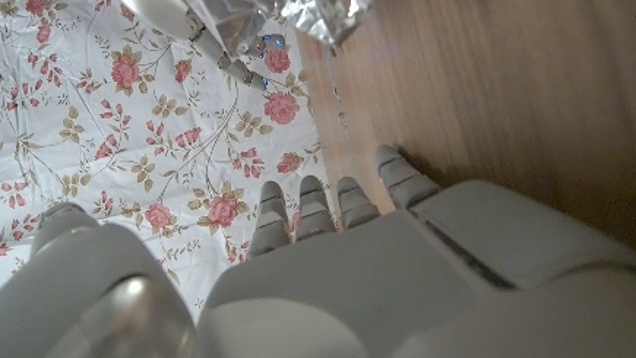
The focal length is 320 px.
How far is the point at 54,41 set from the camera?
58.1 centimetres

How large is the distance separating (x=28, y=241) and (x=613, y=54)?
0.825 m

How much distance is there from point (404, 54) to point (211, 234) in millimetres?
524

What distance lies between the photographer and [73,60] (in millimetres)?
586

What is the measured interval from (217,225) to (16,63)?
547 millimetres

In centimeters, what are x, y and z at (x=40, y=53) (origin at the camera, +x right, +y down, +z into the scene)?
(-58.8, -24.5, 58.1)

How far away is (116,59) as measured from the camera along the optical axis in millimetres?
594

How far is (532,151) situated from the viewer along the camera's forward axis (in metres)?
0.100

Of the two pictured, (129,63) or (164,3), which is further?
(129,63)

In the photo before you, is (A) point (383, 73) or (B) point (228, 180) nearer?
(A) point (383, 73)

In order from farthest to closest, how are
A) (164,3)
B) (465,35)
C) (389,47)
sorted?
1. (164,3)
2. (389,47)
3. (465,35)

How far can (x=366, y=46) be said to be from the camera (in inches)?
8.45

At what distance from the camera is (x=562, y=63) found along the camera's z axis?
0.274 feet

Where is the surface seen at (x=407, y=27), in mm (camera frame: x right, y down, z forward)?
(39, -63, 152)

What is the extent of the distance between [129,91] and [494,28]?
0.676 meters

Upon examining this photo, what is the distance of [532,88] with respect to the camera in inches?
3.69

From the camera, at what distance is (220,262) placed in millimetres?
601

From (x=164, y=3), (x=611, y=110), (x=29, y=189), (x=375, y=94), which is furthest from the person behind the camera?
(x=29, y=189)

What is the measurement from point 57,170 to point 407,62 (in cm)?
72.4

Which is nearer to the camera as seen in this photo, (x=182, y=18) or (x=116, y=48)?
(x=182, y=18)

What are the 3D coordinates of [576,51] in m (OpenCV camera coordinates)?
(0.054, -0.025, 0.079)

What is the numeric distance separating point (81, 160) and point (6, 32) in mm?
315

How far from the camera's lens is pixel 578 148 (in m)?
0.086
